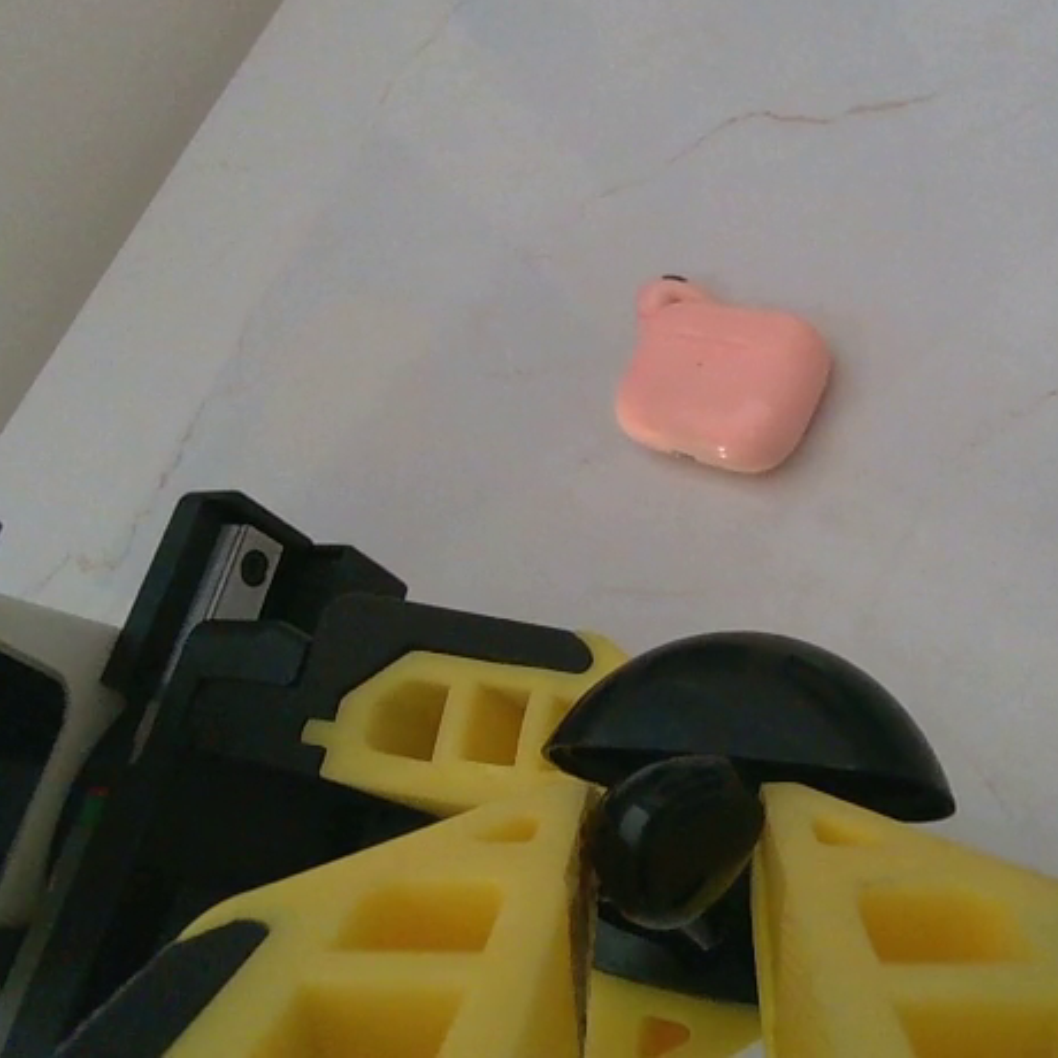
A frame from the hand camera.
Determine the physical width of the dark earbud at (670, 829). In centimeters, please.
1.6 cm

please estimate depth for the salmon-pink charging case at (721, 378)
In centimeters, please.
23.8 cm

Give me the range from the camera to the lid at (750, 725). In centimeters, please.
9.5 cm

